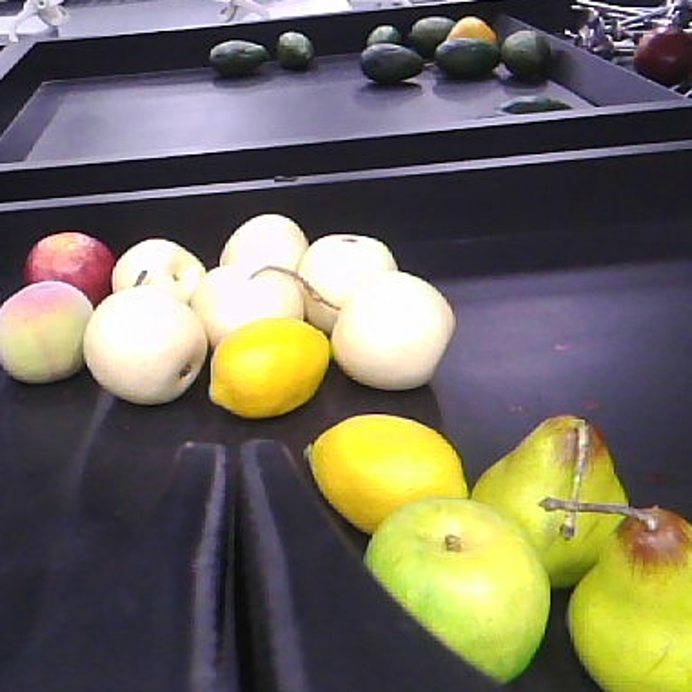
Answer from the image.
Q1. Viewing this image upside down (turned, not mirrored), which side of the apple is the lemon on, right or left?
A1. Right

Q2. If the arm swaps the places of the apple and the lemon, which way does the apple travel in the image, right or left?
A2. Left

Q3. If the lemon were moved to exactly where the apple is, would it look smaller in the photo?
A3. No

